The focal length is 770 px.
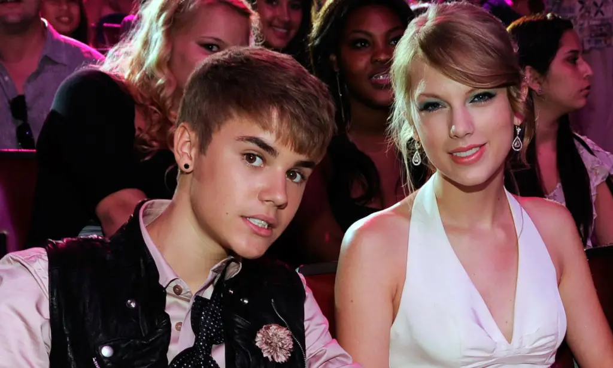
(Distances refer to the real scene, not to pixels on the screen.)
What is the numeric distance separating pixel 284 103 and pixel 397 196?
4.57 ft

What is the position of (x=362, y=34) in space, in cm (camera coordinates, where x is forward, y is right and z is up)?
(297, 22, 58)

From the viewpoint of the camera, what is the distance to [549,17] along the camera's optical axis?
336cm

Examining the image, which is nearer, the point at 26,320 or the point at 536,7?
the point at 26,320

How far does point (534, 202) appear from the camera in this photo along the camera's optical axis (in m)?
2.18

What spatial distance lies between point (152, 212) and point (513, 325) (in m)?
0.94

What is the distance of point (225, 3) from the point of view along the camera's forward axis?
2438 mm

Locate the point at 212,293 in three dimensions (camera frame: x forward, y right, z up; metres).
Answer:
(1.62, -0.20, -0.23)

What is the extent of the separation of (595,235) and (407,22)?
126 centimetres

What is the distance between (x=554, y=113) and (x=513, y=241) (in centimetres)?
144

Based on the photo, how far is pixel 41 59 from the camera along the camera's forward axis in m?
3.10

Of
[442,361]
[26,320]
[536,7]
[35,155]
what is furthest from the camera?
[536,7]

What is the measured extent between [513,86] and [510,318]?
0.59 metres

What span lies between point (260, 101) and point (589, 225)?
6.68 ft

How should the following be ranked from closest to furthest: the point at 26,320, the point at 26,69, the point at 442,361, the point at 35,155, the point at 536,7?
the point at 26,320
the point at 442,361
the point at 35,155
the point at 26,69
the point at 536,7

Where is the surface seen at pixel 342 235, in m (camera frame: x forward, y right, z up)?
(2.72, 0.13, -0.18)

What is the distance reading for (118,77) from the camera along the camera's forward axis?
240cm

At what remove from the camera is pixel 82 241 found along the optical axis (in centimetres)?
154

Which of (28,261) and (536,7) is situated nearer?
(28,261)

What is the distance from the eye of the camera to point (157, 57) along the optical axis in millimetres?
2377

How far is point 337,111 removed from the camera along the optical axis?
2.96 metres

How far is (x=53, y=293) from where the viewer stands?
4.67 ft

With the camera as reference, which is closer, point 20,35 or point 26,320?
point 26,320
